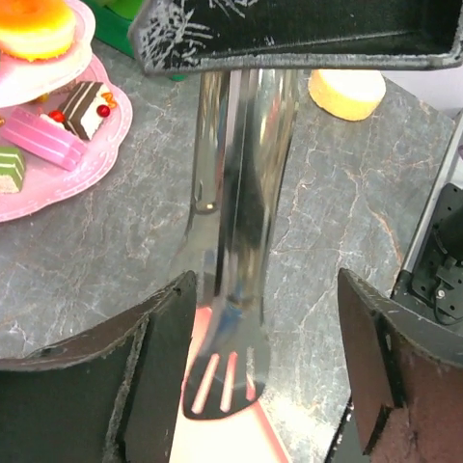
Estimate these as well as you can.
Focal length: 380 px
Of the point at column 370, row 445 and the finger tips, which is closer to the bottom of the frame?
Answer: The point at column 370, row 445.
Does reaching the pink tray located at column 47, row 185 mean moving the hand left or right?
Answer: Left.
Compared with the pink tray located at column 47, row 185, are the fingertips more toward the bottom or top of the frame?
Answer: Bottom.
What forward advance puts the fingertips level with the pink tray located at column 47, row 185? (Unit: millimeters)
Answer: ~193 mm.
